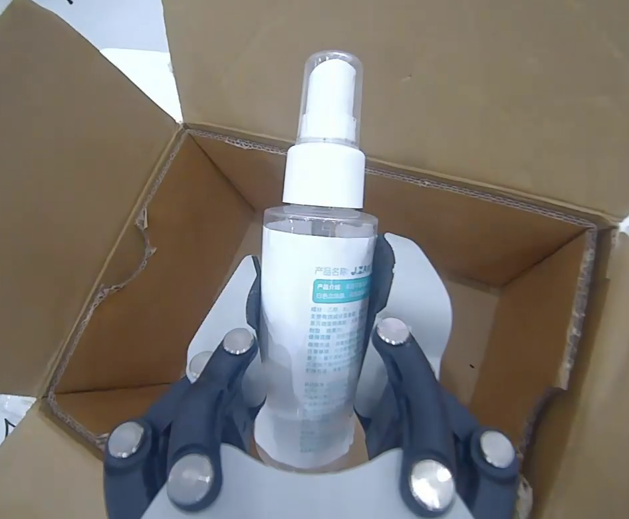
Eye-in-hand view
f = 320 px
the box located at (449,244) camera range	267 mm
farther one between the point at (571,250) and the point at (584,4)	the point at (571,250)
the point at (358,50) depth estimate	160 mm
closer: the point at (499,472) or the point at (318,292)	the point at (499,472)
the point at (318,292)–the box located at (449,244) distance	201 mm
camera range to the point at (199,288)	336 mm
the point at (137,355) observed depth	281 mm
